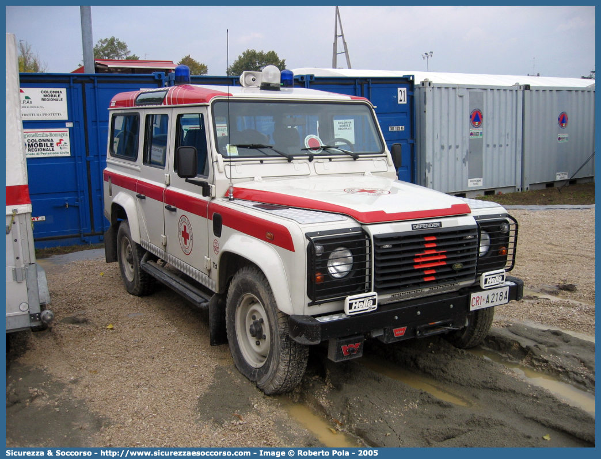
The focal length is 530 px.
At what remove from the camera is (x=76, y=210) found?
8.80m

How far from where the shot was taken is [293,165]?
4.52 meters

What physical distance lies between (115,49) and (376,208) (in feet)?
161

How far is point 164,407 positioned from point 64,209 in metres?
6.09

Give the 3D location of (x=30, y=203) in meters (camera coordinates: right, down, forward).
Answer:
(-2.13, -0.20, 4.14)

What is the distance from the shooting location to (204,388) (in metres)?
3.90

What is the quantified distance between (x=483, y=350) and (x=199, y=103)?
3223mm

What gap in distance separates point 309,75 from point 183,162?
6200 millimetres

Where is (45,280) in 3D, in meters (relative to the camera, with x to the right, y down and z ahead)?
(-2.11, 0.42, 4.34)

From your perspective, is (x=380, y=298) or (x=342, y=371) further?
(x=342, y=371)

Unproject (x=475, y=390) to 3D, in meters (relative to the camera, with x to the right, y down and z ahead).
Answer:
(1.27, 1.17, 3.80)

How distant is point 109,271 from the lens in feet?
24.4

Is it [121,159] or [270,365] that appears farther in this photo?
[121,159]

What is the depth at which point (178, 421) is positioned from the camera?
3459 mm

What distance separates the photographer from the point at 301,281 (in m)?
3.21

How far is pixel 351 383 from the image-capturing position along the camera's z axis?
3.88m

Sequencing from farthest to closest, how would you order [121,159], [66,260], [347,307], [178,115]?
[66,260], [121,159], [178,115], [347,307]

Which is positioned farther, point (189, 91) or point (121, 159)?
point (121, 159)

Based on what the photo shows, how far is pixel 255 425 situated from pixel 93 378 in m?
1.51

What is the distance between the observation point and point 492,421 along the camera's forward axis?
132 inches

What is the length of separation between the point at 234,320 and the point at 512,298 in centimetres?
211

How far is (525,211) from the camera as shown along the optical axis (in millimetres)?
10836

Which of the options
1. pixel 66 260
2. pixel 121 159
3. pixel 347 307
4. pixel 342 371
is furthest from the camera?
pixel 66 260
